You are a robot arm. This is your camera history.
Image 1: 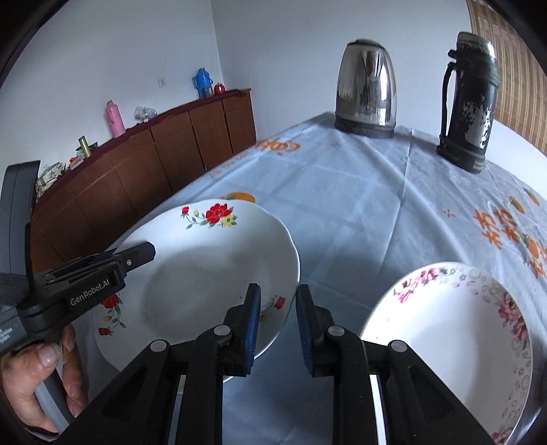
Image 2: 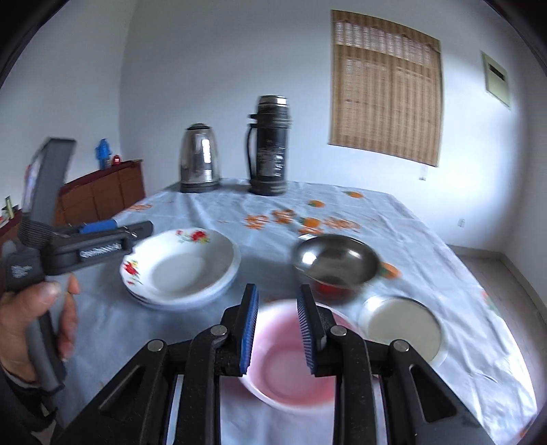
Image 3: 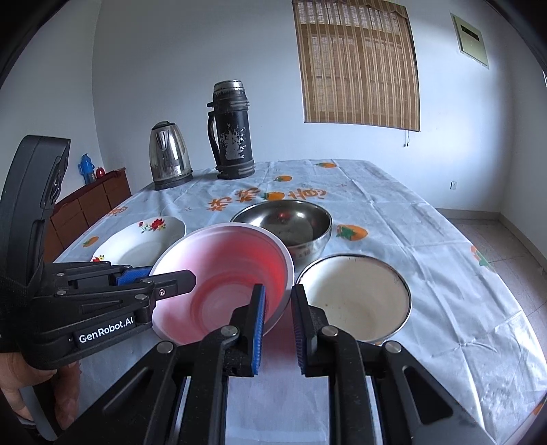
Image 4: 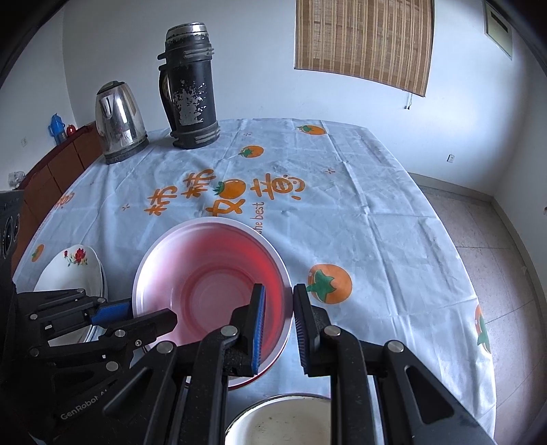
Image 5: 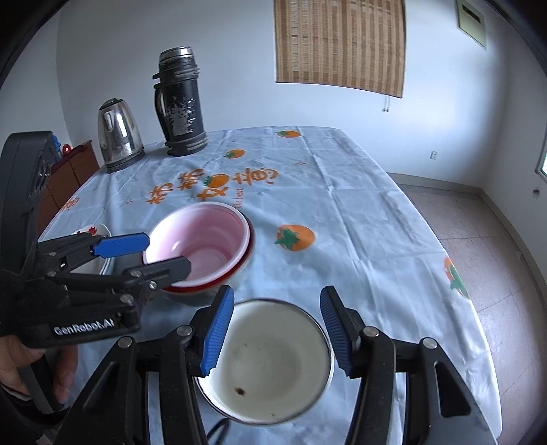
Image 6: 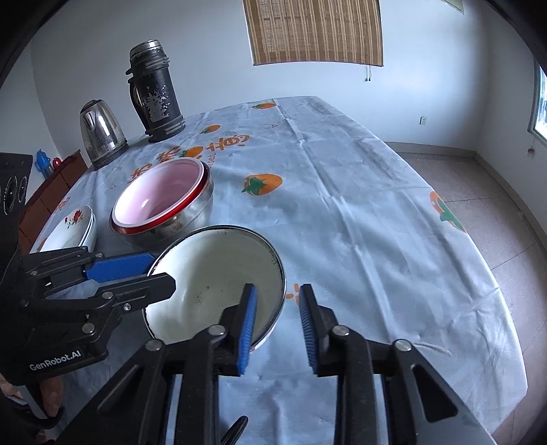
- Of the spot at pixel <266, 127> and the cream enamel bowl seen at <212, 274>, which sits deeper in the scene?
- The spot at pixel <266, 127> sits farther back.
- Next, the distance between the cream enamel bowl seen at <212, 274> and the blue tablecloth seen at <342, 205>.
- It's about 160mm.
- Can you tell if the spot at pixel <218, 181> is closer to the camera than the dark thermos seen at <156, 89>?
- Yes
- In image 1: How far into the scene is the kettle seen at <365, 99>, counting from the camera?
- 368mm or so.
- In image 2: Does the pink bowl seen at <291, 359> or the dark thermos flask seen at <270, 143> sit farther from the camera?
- The dark thermos flask lies farther out.
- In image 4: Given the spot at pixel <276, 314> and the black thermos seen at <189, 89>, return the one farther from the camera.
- The black thermos seen at <189, 89> lies farther out.
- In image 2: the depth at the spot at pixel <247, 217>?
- Looks like 513mm.
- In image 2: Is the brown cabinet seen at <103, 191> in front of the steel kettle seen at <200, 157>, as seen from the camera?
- No
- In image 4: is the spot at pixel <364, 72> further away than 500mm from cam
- Yes
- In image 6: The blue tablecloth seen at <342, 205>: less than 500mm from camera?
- Yes
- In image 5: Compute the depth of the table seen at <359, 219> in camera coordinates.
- Around 319mm.
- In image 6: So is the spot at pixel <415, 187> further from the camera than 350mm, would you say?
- No
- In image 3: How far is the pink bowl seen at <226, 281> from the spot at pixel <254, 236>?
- It's about 53mm.
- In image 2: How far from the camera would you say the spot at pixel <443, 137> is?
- Approximately 1420mm.
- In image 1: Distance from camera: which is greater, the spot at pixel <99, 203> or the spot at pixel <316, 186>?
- The spot at pixel <99, 203>.
